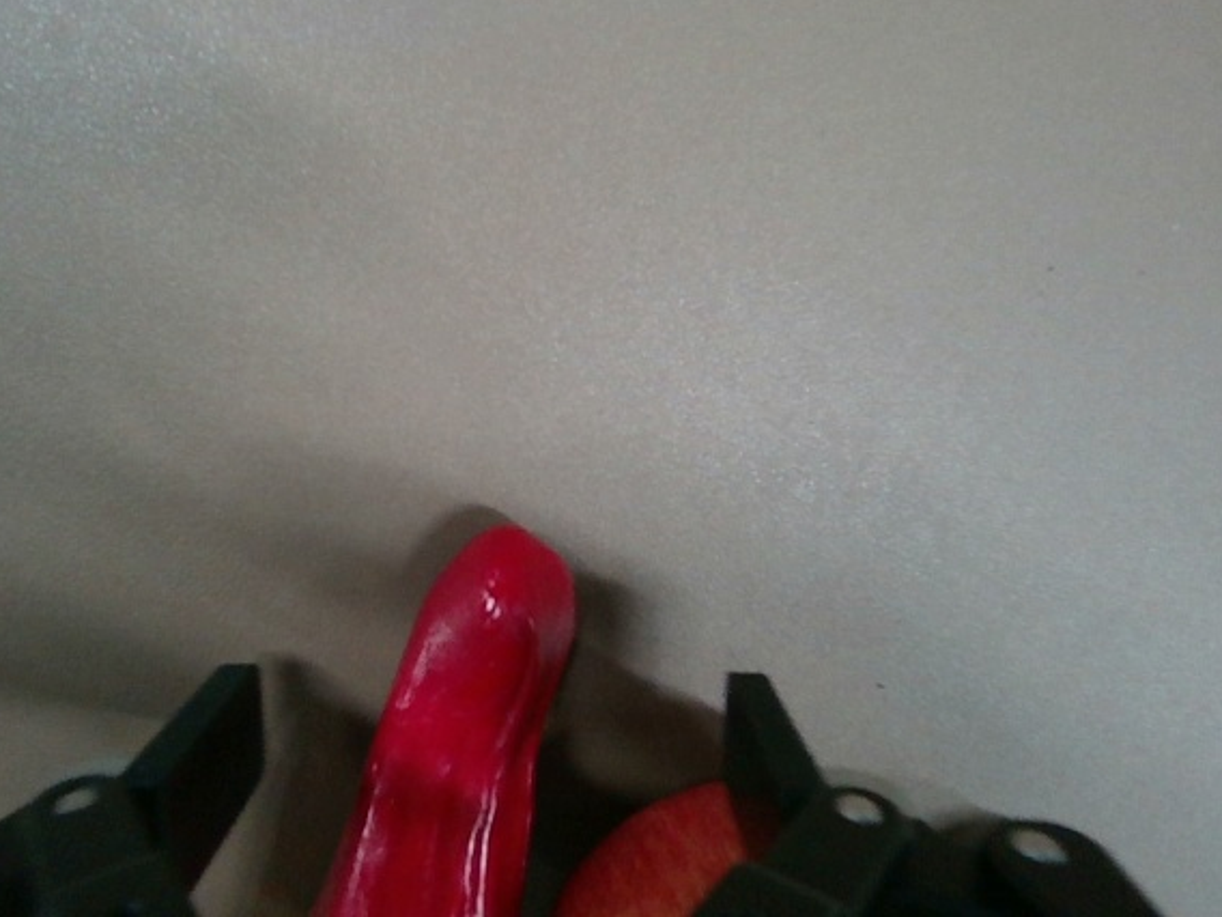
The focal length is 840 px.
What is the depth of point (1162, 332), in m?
0.17
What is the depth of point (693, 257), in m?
0.16
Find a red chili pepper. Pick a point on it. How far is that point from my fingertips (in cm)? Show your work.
Where the fingertips would meet: at (494, 725), depth ≈ 16.4 cm
Red chili pepper: at (437, 836), depth ≈ 13.2 cm
Forward = object depth - fingertip depth = 13.2 - 16.4 = -3.2 cm
Right of the fingertips ≈ -0.7 cm
Down from the fingertips ≈ 0.6 cm
Total distance = sqrt(forward^2 + right^2 + down^2) = sqrt((-3.2)^2 + (-0.7)^2 + 0.6^2) = 3.3 cm
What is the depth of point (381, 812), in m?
0.13
